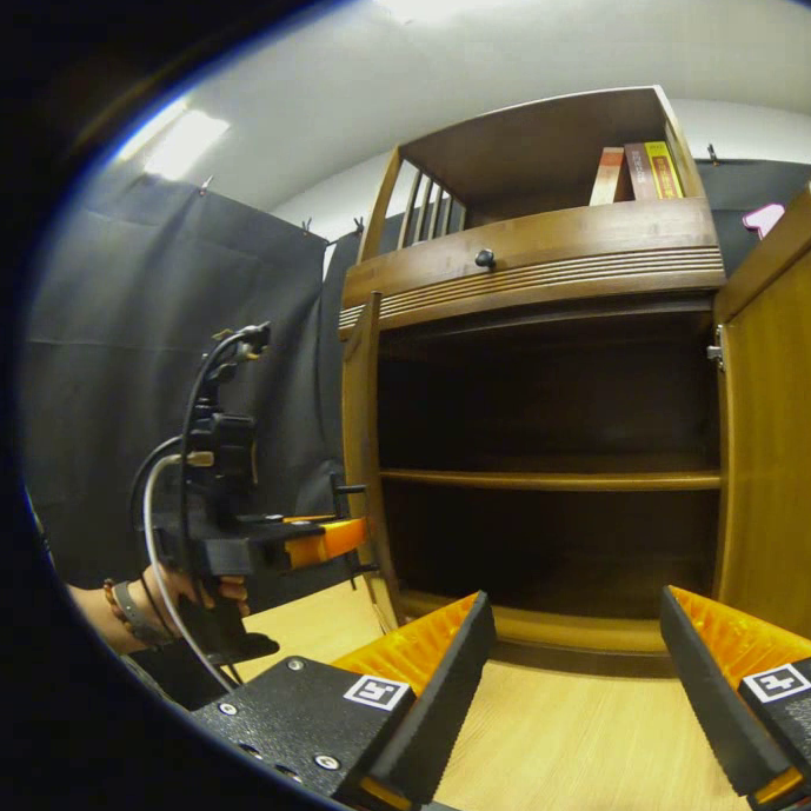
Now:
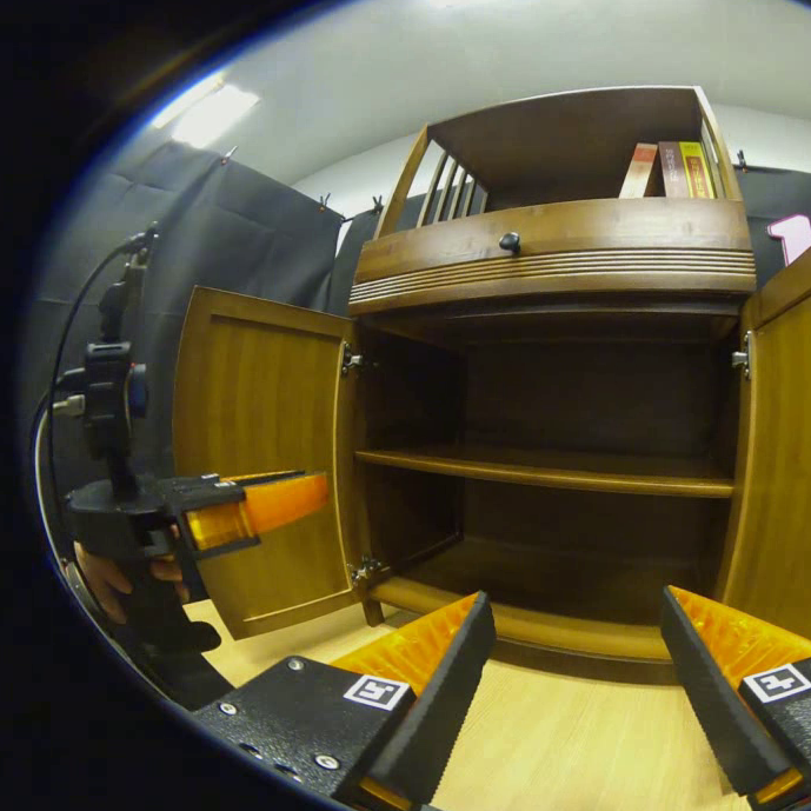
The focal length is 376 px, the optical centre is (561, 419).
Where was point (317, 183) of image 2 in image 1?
[297, 207]
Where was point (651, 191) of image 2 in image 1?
[620, 195]
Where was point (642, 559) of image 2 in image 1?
[644, 555]
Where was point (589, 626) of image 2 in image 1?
[598, 624]
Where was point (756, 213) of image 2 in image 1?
[731, 206]
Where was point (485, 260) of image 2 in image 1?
[464, 278]
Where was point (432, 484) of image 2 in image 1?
[437, 496]
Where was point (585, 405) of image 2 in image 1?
[578, 409]
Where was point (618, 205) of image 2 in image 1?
[586, 213]
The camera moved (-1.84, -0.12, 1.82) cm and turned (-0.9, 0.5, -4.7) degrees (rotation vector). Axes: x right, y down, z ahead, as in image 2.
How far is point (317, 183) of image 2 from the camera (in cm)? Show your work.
In image 1: (297, 207)
Lens distortion: too large to triangulate
Depth ≈ 129.8 cm
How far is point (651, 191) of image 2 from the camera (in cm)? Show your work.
In image 1: (620, 195)
Lens distortion: too large to triangulate
Depth ≈ 54.0 cm
